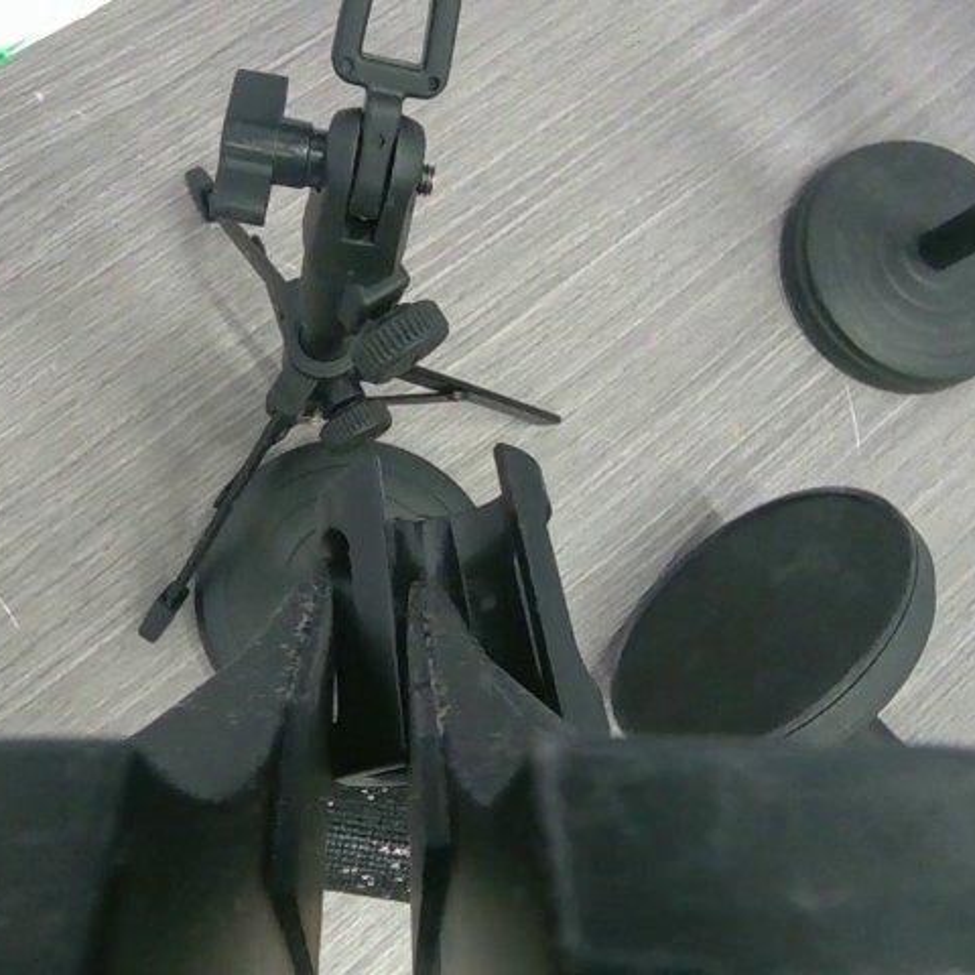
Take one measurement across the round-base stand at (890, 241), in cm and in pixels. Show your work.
Physical size ~ 10.5 cm
Endpoints: (843, 157), (967, 378)
Apparent size = sqrt((967 - 843)**2 + (378 - 157)**2) = 253 px
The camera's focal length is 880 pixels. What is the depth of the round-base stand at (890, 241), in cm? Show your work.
Distance from the camera = focal length * physical size / apparent size = 880 * 10.5 / 253 = 36.5 cm
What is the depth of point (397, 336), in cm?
19.1
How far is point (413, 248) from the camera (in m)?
0.349
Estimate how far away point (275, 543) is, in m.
0.310
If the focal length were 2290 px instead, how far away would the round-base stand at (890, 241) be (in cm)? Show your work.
Distance from the camera = focal length * physical size / apparent size = 2290 * 10.5 / 253 = 95.0 cm
